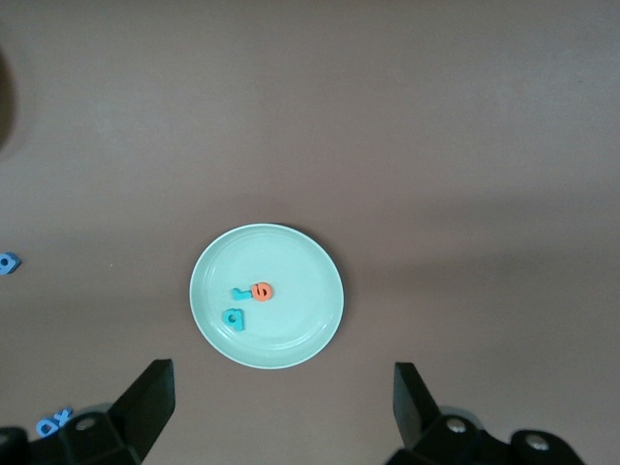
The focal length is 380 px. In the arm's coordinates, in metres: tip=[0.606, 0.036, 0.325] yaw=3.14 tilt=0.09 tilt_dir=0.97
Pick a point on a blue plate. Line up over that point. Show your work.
Blue plate: at (281, 331)
Spot straight below the gripper: (314, 232)
Gap right in the image ≈ -0.046 m
Gap up in the image ≈ -0.137 m
Image right, in the arm's axes = (cos(yaw), sin(yaw)) = (cos(3.14), sin(3.14)) = (-1.000, 0.002)
Image up, in the arm's axes = (-sin(yaw), cos(yaw)) = (-0.002, -1.000)
Move = gap right × image right + gap up × image up = -0.046 × (-1.000, 0.002) + (-0.137) × (-0.002, -1.000) = (0.046, 0.137) m
New position = tip + move = (0.606, 0.036) + (0.046, 0.137) = (0.652, 0.173) m
Distance to move = √(0.046² + 0.137²) = 0.145 m
Lined up before the move (within 0.02 m)? 0.145 ≥ 0.02, so no
